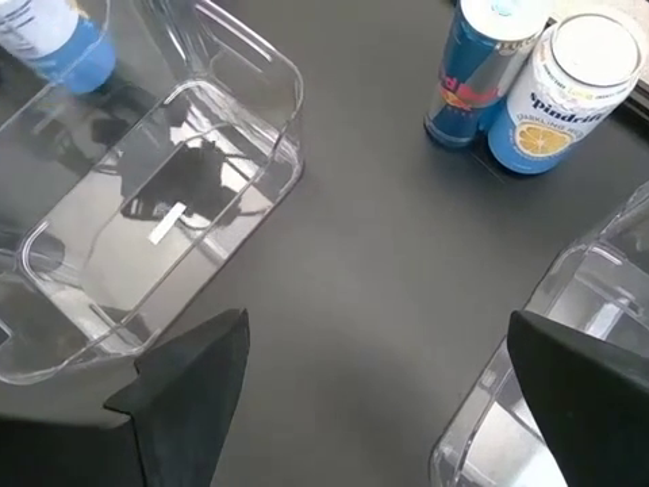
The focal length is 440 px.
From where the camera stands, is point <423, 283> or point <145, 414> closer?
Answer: It's point <145, 414>.
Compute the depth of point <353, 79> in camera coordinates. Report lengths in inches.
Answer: The camera is 15.9 inches from point <353, 79>.
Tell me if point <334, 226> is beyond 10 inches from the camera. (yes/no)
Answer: Yes
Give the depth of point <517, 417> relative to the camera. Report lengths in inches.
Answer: 12.6 inches from the camera.
